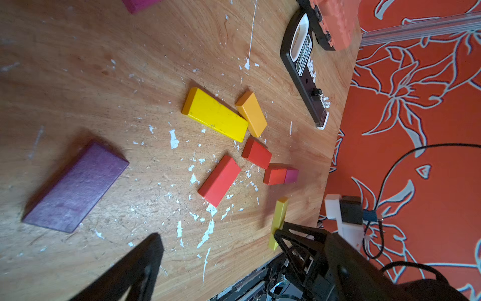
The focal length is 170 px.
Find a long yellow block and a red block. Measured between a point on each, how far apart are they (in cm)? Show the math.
Long yellow block: pixel (203, 109), depth: about 18.2 cm
Red block: pixel (214, 188), depth: about 21.6 cm
Offset in the image plane: about 8.9 cm
Depth offset = 21.6 - 18.2 = 3.4 cm
Distance = sqrt(offset in the image plane^2 + depth offset^2) = sqrt(8.9^2 + 3.4^2) = 9.5 cm
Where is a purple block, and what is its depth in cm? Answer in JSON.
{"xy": [67, 203], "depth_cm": 11.8}
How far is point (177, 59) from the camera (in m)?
0.17
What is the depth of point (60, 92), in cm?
11.6
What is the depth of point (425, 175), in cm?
53.5
